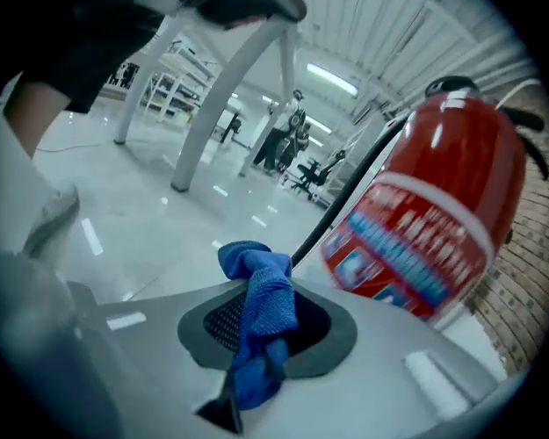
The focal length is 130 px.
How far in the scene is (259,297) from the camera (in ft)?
0.255

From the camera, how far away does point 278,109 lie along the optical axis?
82.9 cm

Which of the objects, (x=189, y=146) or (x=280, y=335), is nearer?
(x=280, y=335)

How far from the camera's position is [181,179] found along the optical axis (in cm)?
41.4

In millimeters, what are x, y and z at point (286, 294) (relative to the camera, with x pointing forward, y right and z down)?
(79, 8, 49)

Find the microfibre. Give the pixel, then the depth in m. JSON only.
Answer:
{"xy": [266, 314], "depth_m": 0.070}

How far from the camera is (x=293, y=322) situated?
2.64 inches

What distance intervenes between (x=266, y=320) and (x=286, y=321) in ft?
0.038

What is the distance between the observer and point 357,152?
6.977 feet

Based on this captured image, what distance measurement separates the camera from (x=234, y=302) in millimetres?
76

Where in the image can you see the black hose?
(338,200)

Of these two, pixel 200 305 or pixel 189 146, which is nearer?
pixel 200 305

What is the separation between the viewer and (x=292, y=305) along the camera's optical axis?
2.97 inches

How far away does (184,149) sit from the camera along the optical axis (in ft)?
1.197

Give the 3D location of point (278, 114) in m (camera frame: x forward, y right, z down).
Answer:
(0.849, 0.029, -0.806)

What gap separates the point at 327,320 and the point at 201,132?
0.499 meters

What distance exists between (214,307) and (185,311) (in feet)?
0.050
